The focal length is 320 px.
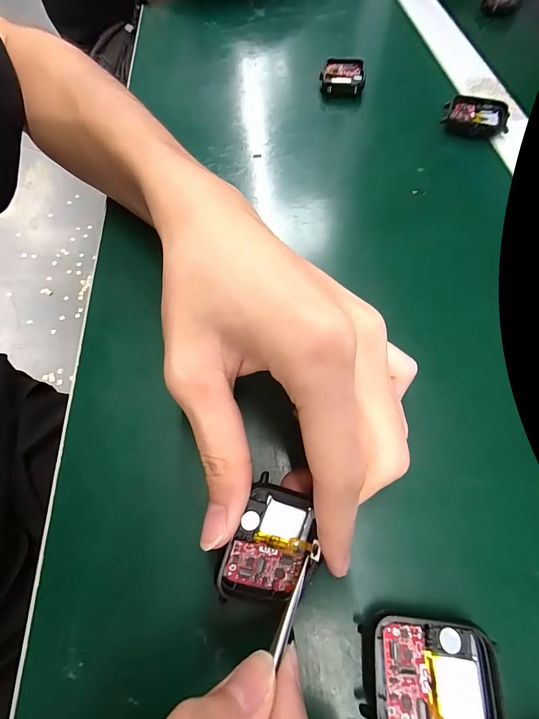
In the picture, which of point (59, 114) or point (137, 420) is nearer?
point (137, 420)

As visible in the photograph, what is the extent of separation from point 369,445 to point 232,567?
2.78 inches

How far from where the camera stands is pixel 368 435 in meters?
0.116

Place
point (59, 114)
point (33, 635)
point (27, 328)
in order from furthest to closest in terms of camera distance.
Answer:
point (27, 328) > point (59, 114) > point (33, 635)

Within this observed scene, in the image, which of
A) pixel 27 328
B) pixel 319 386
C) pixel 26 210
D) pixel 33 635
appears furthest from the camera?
pixel 26 210

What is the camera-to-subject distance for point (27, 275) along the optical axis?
3.886 feet

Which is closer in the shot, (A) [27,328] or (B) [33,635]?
(B) [33,635]

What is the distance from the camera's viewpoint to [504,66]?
0.382 metres

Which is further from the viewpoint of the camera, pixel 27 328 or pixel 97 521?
pixel 27 328

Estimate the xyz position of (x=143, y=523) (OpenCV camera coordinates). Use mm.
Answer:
(-57, 75, 144)

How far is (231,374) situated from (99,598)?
11.1 cm

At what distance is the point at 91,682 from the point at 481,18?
0.628 metres

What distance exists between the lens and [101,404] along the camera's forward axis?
0.166 m

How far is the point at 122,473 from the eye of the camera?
0.151 meters

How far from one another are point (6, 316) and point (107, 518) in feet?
4.268

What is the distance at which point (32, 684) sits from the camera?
119 mm

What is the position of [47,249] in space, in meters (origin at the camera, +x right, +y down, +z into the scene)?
(-0.868, -0.428, 1.236)

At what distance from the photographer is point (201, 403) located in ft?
0.388

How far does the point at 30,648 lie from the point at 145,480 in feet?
0.234

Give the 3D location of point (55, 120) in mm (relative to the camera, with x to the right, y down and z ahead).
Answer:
(-132, -147, 194)

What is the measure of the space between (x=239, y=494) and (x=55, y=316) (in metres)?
1.227

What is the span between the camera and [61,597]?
13.2 centimetres

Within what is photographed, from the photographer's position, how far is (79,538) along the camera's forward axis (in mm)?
141
